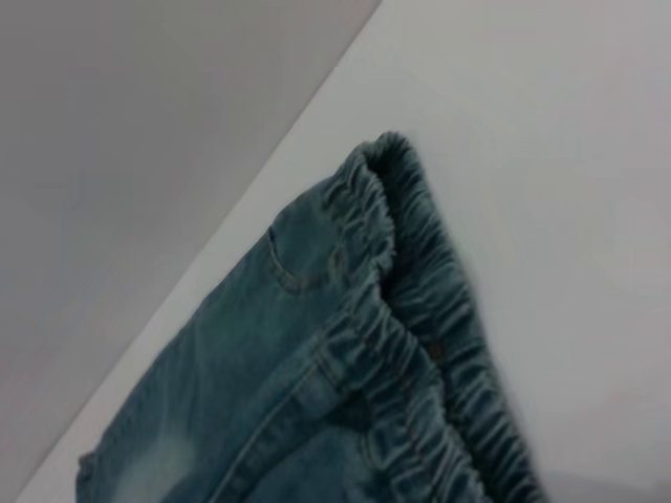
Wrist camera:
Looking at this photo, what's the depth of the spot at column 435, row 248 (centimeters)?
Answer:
27.6 cm
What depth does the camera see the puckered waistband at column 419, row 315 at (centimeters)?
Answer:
26.0 cm
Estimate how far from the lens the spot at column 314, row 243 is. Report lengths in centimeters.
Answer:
35.7 cm
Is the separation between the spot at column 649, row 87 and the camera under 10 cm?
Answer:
nope
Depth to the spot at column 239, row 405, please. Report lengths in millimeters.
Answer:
385 mm
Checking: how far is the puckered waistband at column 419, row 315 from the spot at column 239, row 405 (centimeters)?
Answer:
17.0 cm
